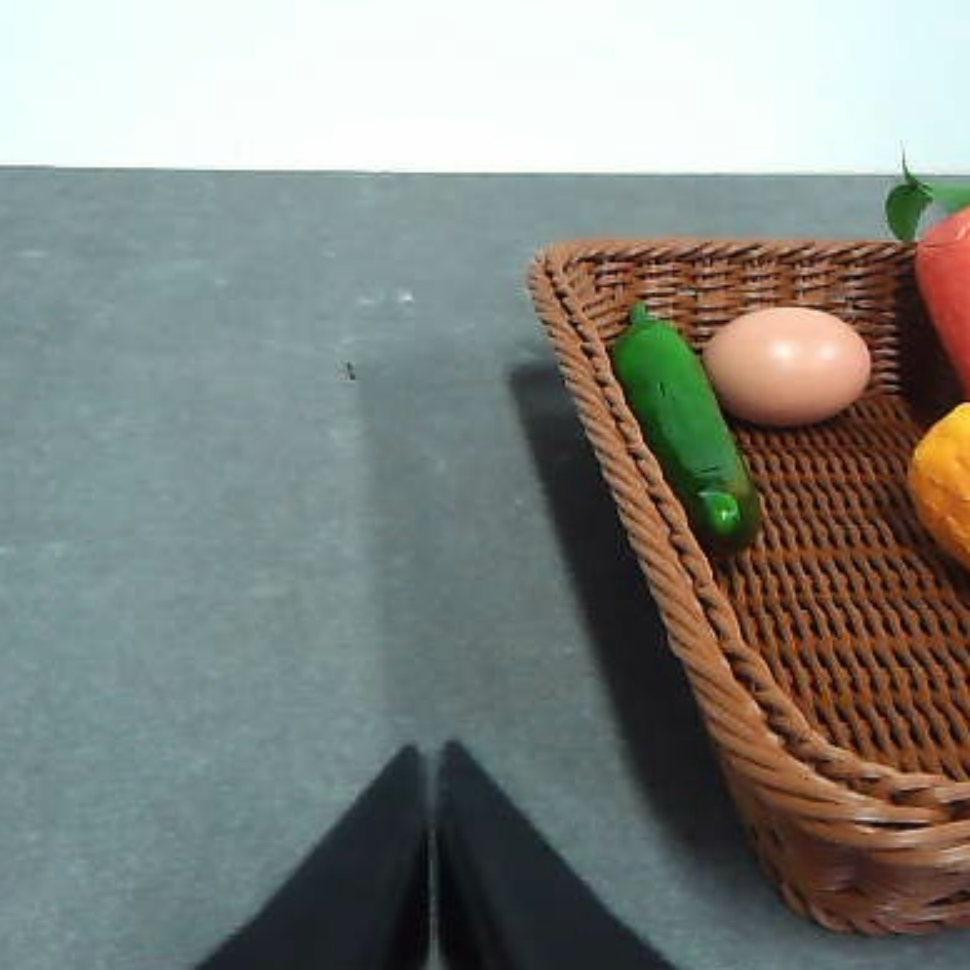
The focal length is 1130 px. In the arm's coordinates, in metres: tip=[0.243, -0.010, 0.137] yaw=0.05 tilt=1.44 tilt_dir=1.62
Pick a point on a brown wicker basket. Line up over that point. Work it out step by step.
Brown wicker basket: pixel (666, 586)
Going straight down, the gripper lands: below the picture
Offset right in the picture ≈ 0.051 m
Offset up in the picture ≈ 0.118 m
Picture right, in the arm's axes = (cos(yaw), sin(yaw)) = (cos(0.05), sin(0.05)) = (0.999, 0.050)
Picture up, in the arm's axes = (-sin(yaw), cos(yaw)) = (-0.050, 0.999)
Move = offset right × picture right + offset up × picture up = 0.051 × (0.999, 0.050) + 0.118 × (-0.050, 0.999) = (0.045, 0.120) m
Target = tip + move = (0.243, -0.010) + (0.045, 0.120) = (0.288, 0.110) m
Length of the move = √(0.045² + 0.120²) = 0.128 m
Already lined up (within 0.02 m)? 0.128 ≥ 0.02, so no
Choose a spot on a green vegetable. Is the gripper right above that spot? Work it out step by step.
Green vegetable: pixel (686, 426)
Going straight down, the gripper lands: below the picture
Offset right in the picture ≈ 0.081 m
Offset up in the picture ≈ 0.237 m
Picture right, in the arm's axes = (cos(yaw), sin(yaw)) = (cos(0.05), sin(0.05)) = (0.999, 0.050)
Picture up, in the arm's axes = (-sin(yaw), cos(yaw)) = (-0.050, 0.999)
Move = offset right × picture right + offset up × picture up = 0.081 × (0.999, 0.050) + 0.237 × (-0.050, 0.999) = (0.069, 0.241) m
Target = tip + move = (0.243, -0.010) + (0.069, 0.241) = (0.312, 0.231) m
Length of the move = √(0.069² + 0.241²) = 0.251 m
Lined up (within 0.02 m)? 0.251 ≥ 0.02, so no
